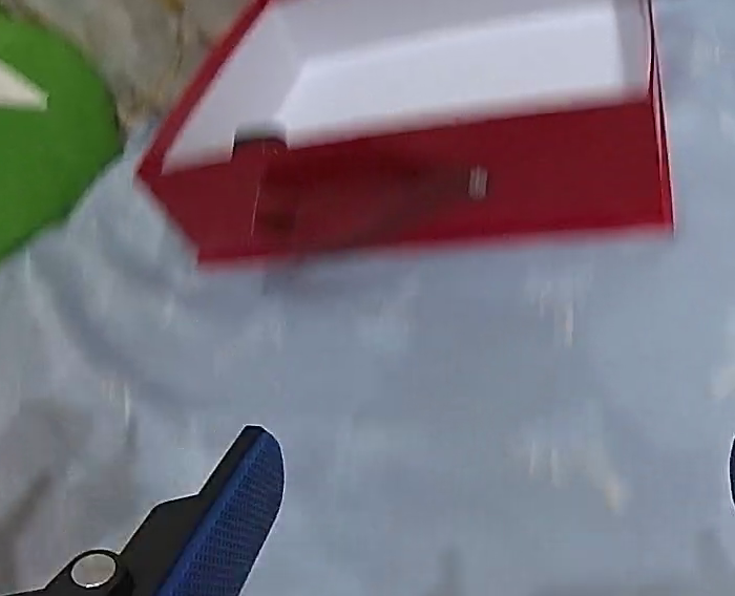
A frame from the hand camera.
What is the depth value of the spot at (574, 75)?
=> 42.6 cm
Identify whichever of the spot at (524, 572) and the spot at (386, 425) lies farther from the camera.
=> The spot at (386, 425)
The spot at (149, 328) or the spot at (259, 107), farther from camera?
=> The spot at (259, 107)
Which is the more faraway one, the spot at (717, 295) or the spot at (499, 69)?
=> The spot at (499, 69)
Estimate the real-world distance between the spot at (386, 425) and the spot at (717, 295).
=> 16.7 cm
